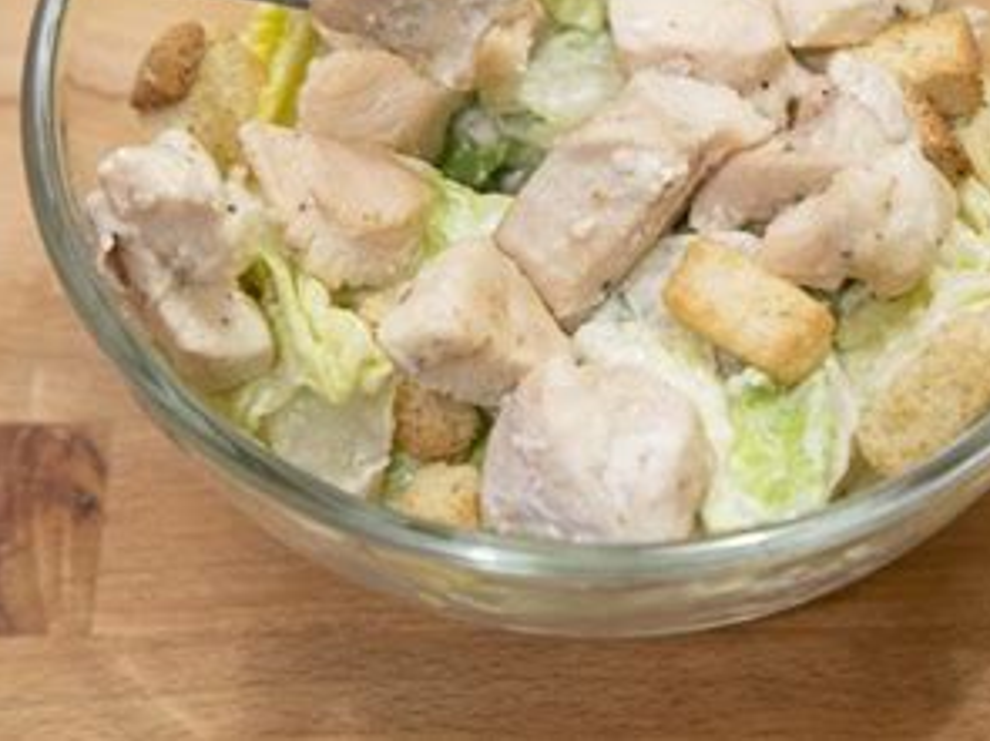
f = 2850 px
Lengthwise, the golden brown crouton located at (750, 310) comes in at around 24 millimetres.
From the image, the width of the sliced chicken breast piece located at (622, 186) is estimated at 19 millimetres.
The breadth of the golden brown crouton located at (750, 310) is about 12 millimetres.
